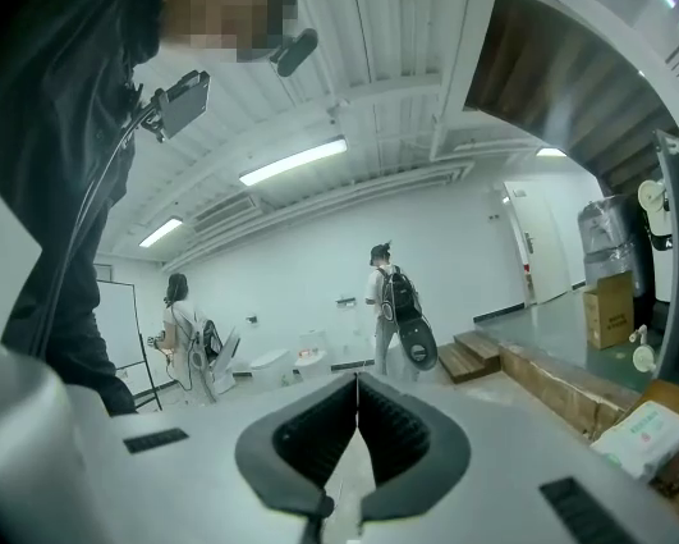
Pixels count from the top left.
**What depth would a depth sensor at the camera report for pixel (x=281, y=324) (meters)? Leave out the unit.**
3.29

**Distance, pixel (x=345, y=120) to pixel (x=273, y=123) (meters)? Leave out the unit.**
0.78

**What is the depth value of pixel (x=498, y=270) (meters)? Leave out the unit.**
2.44

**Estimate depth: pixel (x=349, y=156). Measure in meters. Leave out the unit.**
2.47

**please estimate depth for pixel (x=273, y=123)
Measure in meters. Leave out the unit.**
1.65

